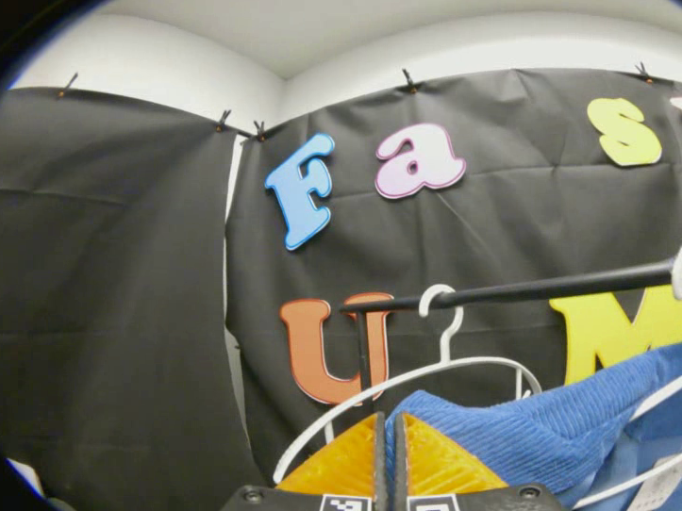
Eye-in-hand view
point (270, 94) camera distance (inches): 65.6
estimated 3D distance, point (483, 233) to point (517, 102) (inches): 16.6
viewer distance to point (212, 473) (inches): 21.4
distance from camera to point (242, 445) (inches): 25.0
